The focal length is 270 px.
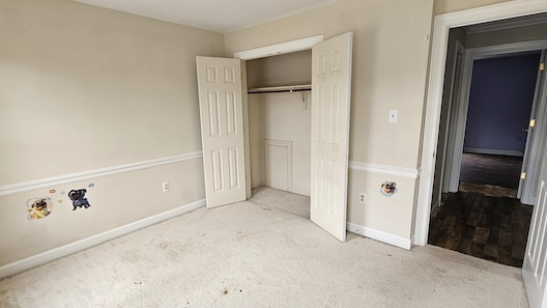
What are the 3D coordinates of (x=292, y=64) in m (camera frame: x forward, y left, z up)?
(3.90, -0.27, 1.26)

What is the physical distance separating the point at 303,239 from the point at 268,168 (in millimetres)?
1834

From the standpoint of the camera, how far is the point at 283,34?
3.11 metres

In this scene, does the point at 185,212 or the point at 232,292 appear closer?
the point at 232,292

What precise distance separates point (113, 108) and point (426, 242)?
3.33 meters

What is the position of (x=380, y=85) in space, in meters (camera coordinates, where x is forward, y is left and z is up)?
(2.51, -0.97, 0.62)

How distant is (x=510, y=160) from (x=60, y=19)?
8602mm

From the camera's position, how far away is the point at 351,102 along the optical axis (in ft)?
8.87

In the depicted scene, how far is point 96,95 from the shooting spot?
2579mm

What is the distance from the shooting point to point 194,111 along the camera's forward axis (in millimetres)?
3413

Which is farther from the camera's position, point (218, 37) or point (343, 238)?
point (218, 37)

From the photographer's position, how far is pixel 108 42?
262 cm

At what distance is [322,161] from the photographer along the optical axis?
291 cm

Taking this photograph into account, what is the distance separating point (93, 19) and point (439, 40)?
3.05m

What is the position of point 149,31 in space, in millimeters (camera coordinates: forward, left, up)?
(2906, 1327, 1307)

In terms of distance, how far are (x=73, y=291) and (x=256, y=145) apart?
289 centimetres

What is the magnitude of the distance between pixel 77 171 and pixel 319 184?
2.39 meters

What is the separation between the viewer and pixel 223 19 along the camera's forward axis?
10.00ft

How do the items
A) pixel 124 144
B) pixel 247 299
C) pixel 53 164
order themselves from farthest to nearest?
pixel 124 144, pixel 53 164, pixel 247 299

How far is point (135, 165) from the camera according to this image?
9.60 feet

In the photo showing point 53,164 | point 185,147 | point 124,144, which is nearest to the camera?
point 53,164

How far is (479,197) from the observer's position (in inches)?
157

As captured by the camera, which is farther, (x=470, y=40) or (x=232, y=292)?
(x=470, y=40)
